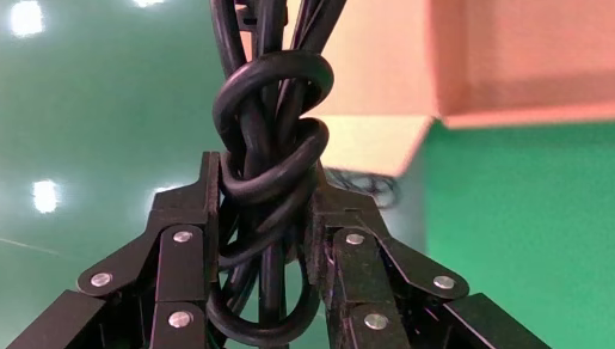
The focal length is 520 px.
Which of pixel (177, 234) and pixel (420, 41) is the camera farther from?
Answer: Pixel (420, 41)
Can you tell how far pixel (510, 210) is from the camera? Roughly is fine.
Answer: 42 centimeters
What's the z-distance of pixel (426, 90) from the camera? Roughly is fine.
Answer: 39 centimeters
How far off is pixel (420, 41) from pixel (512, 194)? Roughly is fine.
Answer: 14 centimeters
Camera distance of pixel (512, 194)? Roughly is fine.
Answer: 42 centimeters
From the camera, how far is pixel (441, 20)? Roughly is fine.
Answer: 39 centimeters
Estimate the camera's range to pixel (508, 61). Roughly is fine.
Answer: 40 centimeters
